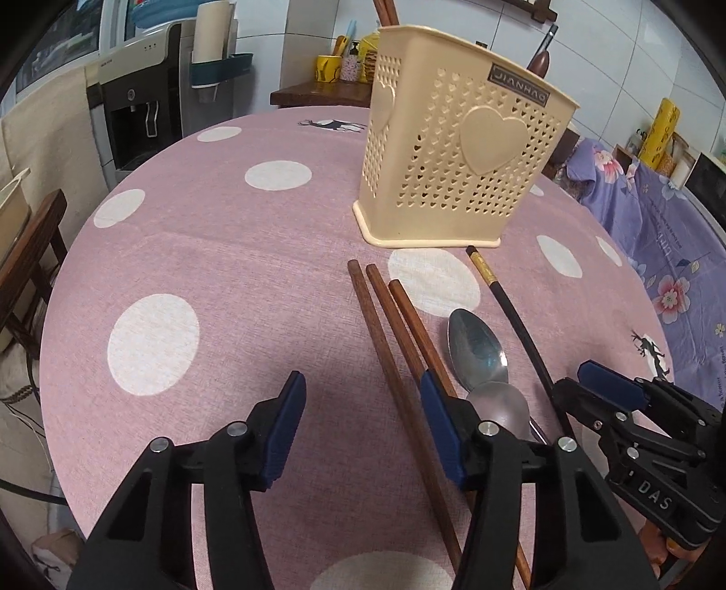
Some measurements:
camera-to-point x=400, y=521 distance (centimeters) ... 9.7
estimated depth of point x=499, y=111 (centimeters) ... 12.2
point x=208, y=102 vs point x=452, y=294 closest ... point x=452, y=294
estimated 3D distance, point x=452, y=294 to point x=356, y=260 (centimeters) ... 7.0
